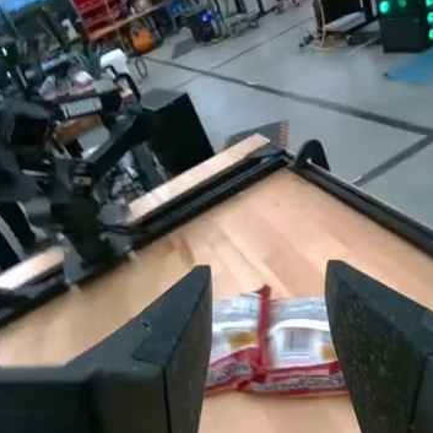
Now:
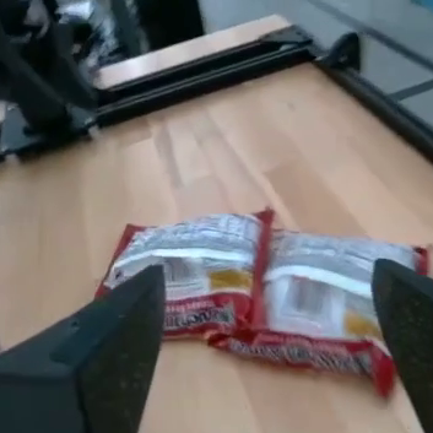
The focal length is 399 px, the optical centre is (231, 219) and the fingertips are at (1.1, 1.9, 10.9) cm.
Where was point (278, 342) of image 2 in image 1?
[283, 376]
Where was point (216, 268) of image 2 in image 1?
[233, 333]
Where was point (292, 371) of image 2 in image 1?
[299, 398]
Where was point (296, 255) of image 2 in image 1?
[287, 314]
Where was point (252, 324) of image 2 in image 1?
[262, 367]
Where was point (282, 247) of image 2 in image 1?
[278, 310]
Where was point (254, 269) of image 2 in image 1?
[259, 328]
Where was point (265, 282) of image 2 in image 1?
[268, 337]
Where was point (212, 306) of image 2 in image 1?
[235, 361]
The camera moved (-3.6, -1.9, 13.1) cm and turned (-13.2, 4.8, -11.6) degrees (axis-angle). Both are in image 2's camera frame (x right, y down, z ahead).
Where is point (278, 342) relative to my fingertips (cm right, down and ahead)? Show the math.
Match in image 1: (283, 376)
Lens distortion: small
With the camera's turn undone = (283, 376) rotated by (13.2, -4.8, 11.6) degrees = (226, 281)
Shift in y = 281 - 342 = -61 px
Pixels from centre = 281 - 219 = 62 px
Depth = (focal length * move down - pixels from centre * move ahead) / shift = (399 * (-1.9) - 62 * 13.1) / (-61) = (-758.1 - 812.2) / (-61) = -1570.3 / (-61) = 25.7 cm
Right of the camera = (x - centre x) * depth / focal length = (278 - 231) * 25.7 / 399 = 3.0 cm
Down from the camera = (y - centre y) * depth / focal length = (342 - 219) * 25.7 / 399 = 7.9 cm
From the fingertips = (right, down, depth) - fingertips = (3.0, 7.9, 25.7) - (1.1, 1.9, 10.9) = (1.9, 6.0, 14.8) cm
Between the fingers? no
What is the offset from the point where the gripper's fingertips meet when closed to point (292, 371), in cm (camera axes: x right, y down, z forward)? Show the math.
Match in image 1: (299, 398)
Lens distortion: small
With the camera's turn undone = (299, 398) rotated by (13.2, -4.8, 11.6) degrees = (236, 302)
Shift in y = 302 - 371 = -69 px
Pixels from centre = 302 - 219 = 83 px
Depth = (focal length * move down - pixels from centre * move ahead) / shift = (399 * (-1.9) - 83 * 13.1) / (-69) = (-758.1 - 1087.3) / (-69) = -1845.4 / (-69) = 26.7 cm
Right of the camera = (x - centre x) * depth / focal length = (292 - 231) * 26.7 / 399 = 4.1 cm
Down from the camera = (y - centre y) * depth / focal length = (371 - 219) * 26.7 / 399 = 10.2 cm
From the fingertips = (right, down, depth) - fingertips = (4.1, 10.2, 26.7) - (1.1, 1.9, 10.9) = (3.0, 8.3, 15.8) cm
Between the fingers? no
